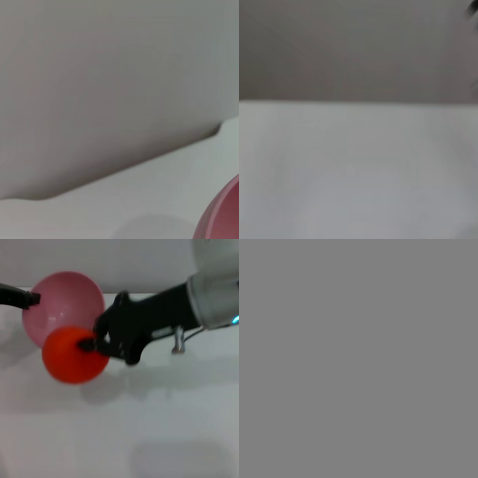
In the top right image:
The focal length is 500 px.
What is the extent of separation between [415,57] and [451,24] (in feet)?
0.481

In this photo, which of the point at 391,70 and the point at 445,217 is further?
the point at 391,70

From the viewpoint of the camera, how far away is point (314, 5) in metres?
1.470

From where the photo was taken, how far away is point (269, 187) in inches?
23.73

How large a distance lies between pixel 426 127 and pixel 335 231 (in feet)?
0.793

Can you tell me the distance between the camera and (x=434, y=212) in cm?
58.9

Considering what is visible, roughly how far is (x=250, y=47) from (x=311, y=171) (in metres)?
1.038

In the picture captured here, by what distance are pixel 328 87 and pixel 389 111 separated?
888 millimetres

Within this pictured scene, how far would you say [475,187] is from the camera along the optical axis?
62.9 centimetres

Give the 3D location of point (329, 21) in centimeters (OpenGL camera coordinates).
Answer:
(-8.7, 29.3, -149.3)

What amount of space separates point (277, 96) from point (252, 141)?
3.361ft

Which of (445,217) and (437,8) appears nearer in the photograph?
(445,217)

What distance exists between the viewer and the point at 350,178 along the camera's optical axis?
0.626 m

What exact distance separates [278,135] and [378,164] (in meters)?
0.145

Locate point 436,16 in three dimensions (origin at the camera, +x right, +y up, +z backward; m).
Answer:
(0.222, 0.294, -1.442)

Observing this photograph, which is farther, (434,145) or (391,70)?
(391,70)

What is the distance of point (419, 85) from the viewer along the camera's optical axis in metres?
1.576

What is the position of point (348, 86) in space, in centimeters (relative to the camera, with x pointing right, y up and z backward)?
(-3.2, 10.7, -161.8)

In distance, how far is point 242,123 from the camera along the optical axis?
2.322 ft

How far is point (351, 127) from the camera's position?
2.358 feet

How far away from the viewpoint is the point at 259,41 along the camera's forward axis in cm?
156.6
